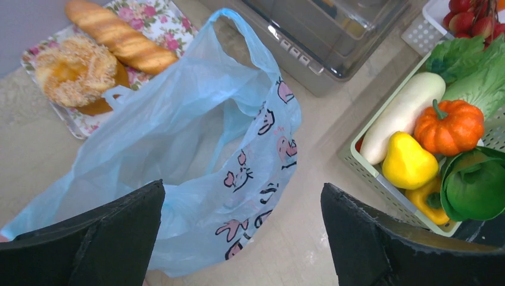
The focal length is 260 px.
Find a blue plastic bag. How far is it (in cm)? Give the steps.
Position in the image: (216, 103)
Endpoints: (111, 117), (257, 228)
Span in pixels = √((257 - 111)² + (228 - 117)²) = 183 px
Real span ≈ 25.5 cm
Depth = focal length · real span / span in pixels = 260 · 25.5 / 183 = 36.2 cm
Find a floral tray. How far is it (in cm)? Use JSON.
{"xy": [155, 17], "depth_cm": 52.0}
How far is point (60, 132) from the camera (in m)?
0.459
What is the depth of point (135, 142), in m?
0.304
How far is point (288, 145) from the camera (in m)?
0.396
